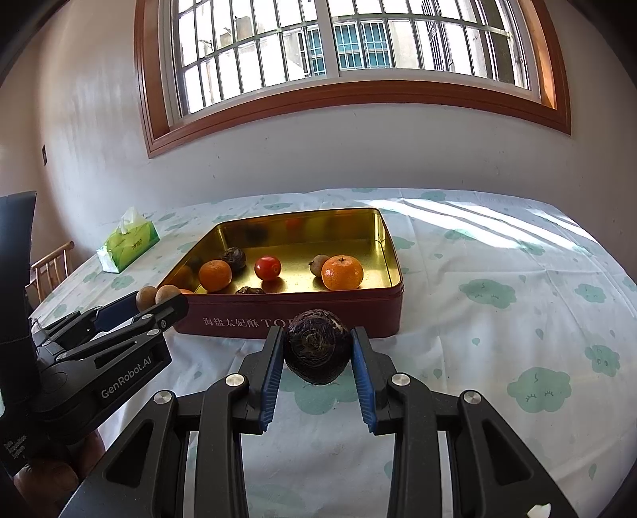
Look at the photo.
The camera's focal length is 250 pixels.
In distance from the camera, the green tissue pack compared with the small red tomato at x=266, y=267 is farther.
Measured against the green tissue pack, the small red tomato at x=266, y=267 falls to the right in the image.
